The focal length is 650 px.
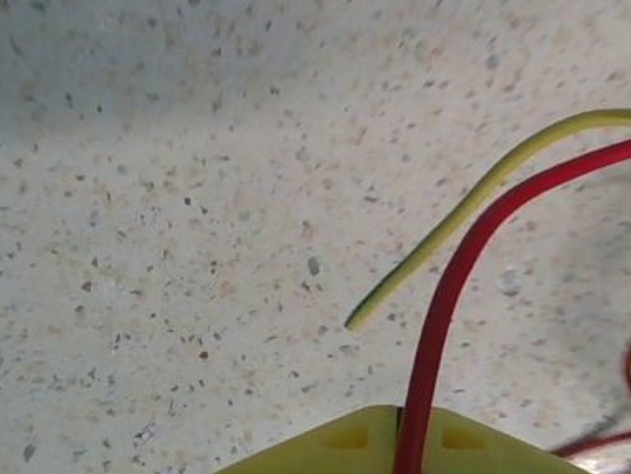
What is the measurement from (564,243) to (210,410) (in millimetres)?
123

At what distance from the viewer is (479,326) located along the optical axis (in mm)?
205

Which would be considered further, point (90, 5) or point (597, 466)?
point (597, 466)

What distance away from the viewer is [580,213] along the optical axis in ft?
0.672

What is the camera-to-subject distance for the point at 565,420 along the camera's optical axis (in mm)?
211

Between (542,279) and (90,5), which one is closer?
(90,5)

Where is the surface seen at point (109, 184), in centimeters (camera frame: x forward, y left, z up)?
(18.9, 5.7, 1.5)

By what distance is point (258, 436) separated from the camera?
0.660ft

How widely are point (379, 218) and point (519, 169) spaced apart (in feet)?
0.160

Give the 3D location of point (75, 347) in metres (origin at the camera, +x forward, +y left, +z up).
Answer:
(0.193, 0.067, -0.031)

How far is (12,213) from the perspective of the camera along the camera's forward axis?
18.8 cm

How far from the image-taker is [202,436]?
19.9cm

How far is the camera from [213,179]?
0.630 feet

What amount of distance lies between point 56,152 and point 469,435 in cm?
14.9

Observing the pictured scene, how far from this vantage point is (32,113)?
0.186 metres

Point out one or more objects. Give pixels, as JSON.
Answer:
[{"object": "yellowish cable", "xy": [593, 119]}, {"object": "red cable", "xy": [436, 306]}]

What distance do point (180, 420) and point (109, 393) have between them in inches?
0.85
